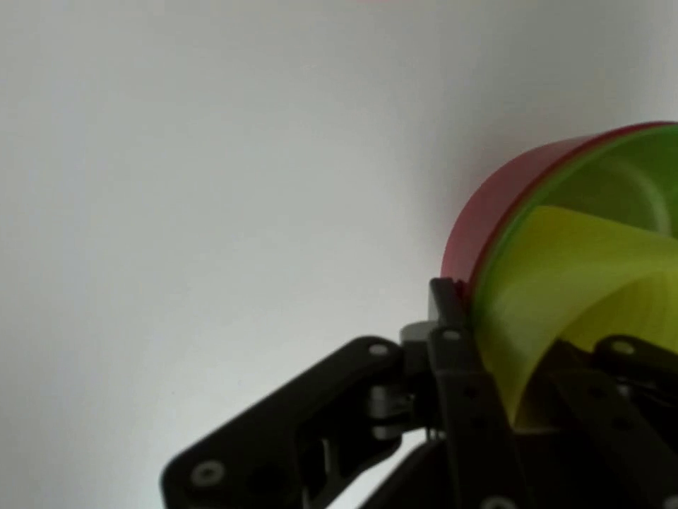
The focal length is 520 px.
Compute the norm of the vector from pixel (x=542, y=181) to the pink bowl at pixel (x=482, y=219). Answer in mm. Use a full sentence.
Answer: The Euclidean distance from pixel (x=542, y=181) to the pink bowl at pixel (x=482, y=219) measures 23 mm.
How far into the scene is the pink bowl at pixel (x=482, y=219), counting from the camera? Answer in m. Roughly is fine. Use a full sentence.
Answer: From the viewpoint of this photo, the pink bowl at pixel (x=482, y=219) is 0.16 m away.
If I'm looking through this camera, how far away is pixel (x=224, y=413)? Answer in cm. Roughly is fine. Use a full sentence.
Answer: Pixel (x=224, y=413) appears at a camera distance of 24 cm.
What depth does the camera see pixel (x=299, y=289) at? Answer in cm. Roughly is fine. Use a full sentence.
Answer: Pixel (x=299, y=289) has a depth from the camera of 23 cm.
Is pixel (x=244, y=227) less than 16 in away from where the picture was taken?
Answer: yes
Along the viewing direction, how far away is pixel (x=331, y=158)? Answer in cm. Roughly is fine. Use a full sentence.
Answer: Pixel (x=331, y=158) is at a depth of 21 cm.
